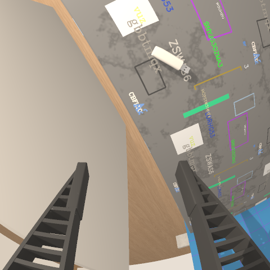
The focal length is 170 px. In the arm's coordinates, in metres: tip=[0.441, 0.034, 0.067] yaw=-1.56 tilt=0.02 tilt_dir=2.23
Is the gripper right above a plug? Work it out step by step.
Plug: pixel (170, 59)
Going straight down, the gripper lands at: (127, 104)
Offset right in the picture ≈ 0.047 m
Offset up in the picture ≈ 0.062 m
Picture right, in the arm's axes = (cos(yaw), sin(yaw)) = (cos(-1.56), sin(-1.56)) = (0.011, -1.000)
Picture up, in the arm's axes = (-sin(yaw), cos(yaw)) = (1.000, 0.011)
Move = offset right * picture right + offset up * picture up = 0.047 * (0.011, -1.000) + 0.062 * (1.000, 0.011) = (0.063, -0.046) m
Goal = tip + move = (0.441, 0.034) + (0.063, -0.046) = (0.504, -0.012) m
Length of the move = sqrt(0.063^2 + (-0.046)^2) = 0.078 m
Lined up (within 0.02 m)? 0.078 >= 0.02, so no
